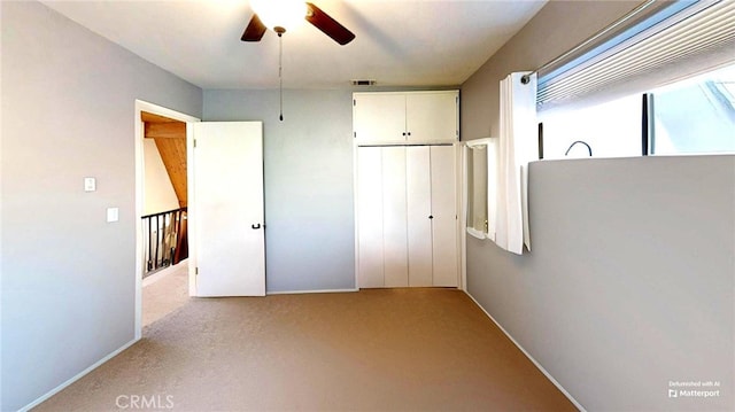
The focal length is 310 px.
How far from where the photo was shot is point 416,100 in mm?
3721

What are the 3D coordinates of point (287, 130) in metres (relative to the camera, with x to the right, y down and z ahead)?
(-0.96, -0.91, 3.73)

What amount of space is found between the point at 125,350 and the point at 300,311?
57.0 inches

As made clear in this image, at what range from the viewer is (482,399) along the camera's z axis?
1876 millimetres

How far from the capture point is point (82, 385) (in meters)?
2.07

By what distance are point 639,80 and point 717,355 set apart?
1.15 meters

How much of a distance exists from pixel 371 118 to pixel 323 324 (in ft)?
7.74

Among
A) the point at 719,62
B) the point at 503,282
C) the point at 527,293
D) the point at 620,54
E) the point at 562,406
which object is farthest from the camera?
the point at 503,282

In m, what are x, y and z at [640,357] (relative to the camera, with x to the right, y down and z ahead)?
(1.24, 0.69, 1.41)

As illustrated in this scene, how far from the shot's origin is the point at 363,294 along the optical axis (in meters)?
3.70

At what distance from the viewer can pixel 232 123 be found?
3.58m

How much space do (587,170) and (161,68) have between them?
11.8 ft

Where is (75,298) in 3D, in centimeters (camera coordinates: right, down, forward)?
(-199, 63, 212)

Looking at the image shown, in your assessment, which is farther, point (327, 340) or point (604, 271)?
point (327, 340)

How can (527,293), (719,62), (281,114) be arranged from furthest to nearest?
(281,114) → (527,293) → (719,62)

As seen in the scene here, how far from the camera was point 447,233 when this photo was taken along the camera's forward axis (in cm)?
384

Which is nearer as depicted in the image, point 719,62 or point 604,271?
point 719,62

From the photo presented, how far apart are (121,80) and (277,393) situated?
2656 mm

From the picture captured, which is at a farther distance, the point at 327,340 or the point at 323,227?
the point at 323,227

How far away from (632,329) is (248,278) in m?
3.47

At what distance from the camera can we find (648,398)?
4.50 ft

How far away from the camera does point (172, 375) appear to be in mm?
2164

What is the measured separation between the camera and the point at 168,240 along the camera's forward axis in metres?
5.07
